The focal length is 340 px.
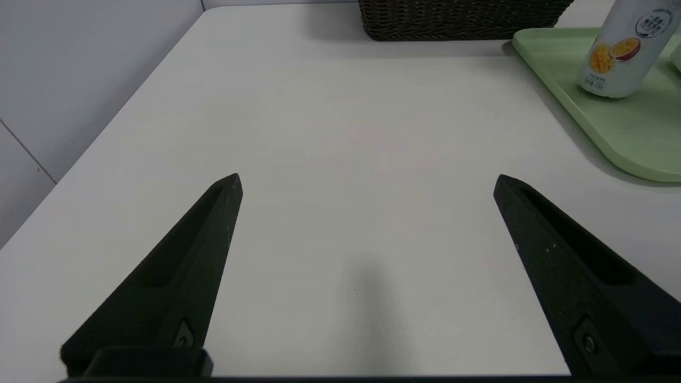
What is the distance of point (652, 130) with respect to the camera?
0.931 ft

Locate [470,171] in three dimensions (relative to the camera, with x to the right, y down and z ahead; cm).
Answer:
(9.8, -1.7, 25.7)

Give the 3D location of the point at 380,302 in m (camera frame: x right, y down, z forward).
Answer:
(0.022, 0.059, 0.185)

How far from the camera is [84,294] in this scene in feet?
0.633

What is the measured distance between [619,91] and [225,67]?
39.7 cm

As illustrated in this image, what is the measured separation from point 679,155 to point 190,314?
351 mm

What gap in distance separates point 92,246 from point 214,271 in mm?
176

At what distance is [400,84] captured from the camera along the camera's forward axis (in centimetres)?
35.5

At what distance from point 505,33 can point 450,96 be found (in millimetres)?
169

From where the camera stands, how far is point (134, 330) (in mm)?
63

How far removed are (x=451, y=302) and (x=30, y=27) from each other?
36.8 cm

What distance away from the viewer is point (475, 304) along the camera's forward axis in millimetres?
182

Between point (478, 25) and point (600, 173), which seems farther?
point (478, 25)

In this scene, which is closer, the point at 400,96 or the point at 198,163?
the point at 198,163

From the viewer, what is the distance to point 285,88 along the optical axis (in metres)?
0.357

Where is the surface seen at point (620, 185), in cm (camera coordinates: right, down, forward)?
(20.0, -0.6, 24.2)

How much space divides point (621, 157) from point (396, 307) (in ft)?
0.682

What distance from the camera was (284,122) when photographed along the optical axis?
31.2cm

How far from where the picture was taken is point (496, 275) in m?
0.194

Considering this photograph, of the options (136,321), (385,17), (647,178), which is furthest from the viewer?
(385,17)

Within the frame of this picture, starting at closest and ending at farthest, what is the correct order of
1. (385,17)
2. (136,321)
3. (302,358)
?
(136,321) → (302,358) → (385,17)

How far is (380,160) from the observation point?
0.270 metres

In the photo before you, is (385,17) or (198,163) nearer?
(198,163)
